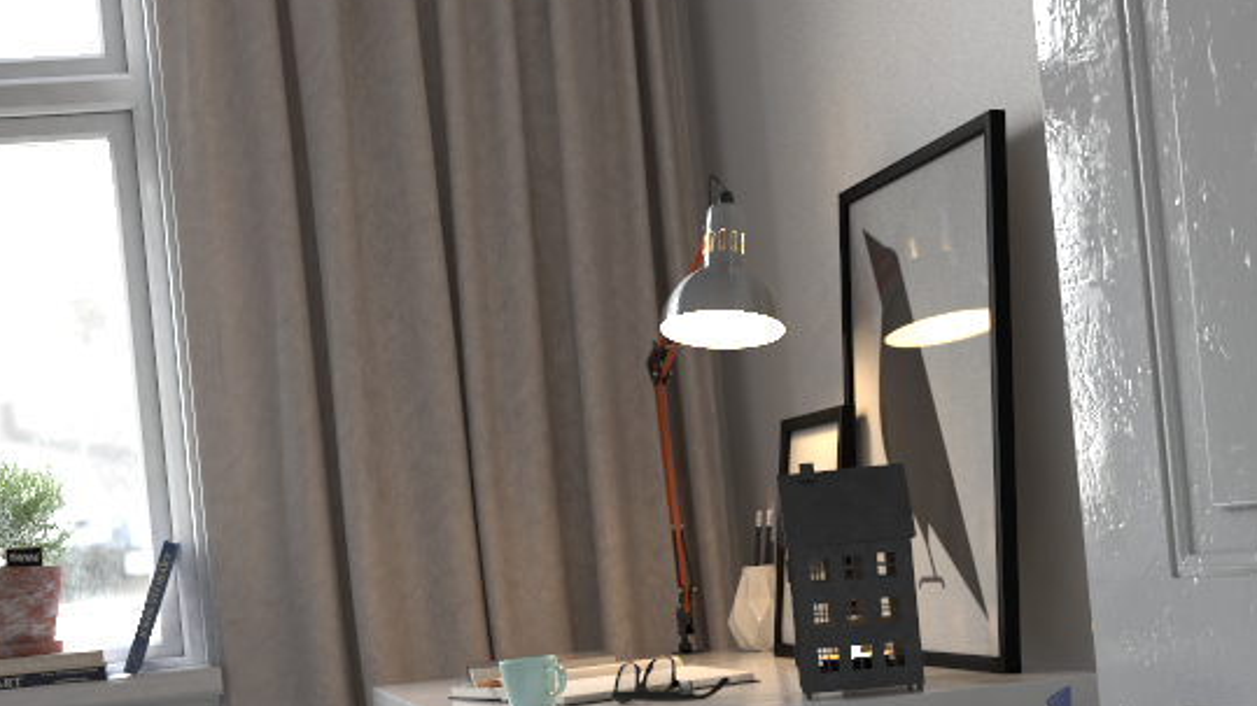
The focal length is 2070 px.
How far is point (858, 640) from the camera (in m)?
2.298
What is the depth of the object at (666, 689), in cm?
234.9
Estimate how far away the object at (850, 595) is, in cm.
220.8
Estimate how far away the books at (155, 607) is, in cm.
333.3
